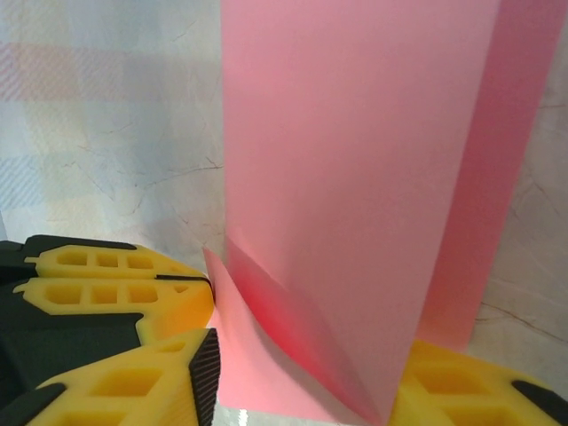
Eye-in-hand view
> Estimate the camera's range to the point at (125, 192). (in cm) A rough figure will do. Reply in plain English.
21 centimeters.
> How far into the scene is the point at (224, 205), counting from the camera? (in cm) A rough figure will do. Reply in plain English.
Looks like 14 centimeters.
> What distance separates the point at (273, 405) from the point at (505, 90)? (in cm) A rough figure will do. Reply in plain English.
Roughly 11 centimeters in a straight line.
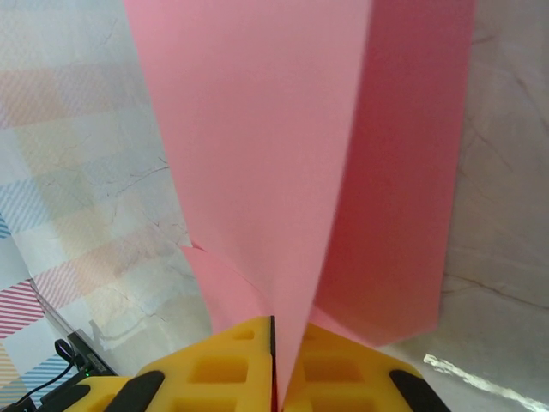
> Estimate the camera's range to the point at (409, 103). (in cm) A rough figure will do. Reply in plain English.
6 centimeters.
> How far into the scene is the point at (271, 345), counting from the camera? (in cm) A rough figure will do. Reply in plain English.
Looks like 7 centimeters.
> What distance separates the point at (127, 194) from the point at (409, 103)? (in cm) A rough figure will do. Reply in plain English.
Roughly 15 centimeters in a straight line.
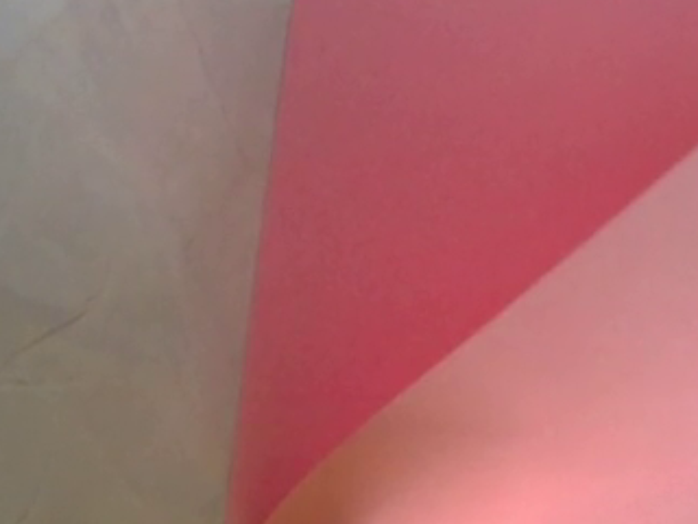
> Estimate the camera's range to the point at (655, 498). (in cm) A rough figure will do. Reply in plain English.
13 centimeters.
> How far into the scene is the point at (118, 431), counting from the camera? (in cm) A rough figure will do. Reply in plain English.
Looks like 7 centimeters.
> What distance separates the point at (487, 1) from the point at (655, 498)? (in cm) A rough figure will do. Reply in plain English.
Roughly 9 centimeters in a straight line.
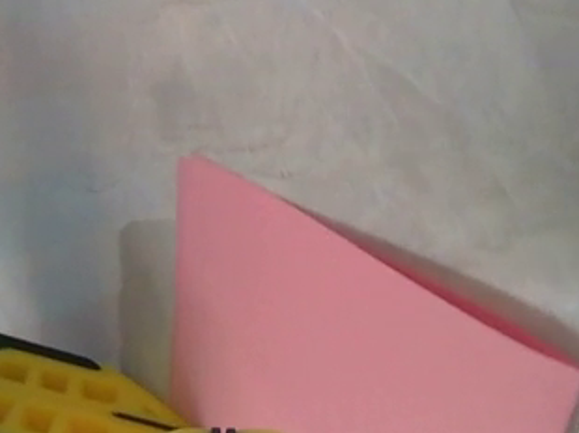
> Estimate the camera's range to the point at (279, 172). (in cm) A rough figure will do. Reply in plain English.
15 centimeters.
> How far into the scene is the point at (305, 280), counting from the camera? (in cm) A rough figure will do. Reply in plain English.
Looks like 15 centimeters.
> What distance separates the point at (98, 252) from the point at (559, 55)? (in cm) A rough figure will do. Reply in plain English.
Roughly 14 centimeters in a straight line.
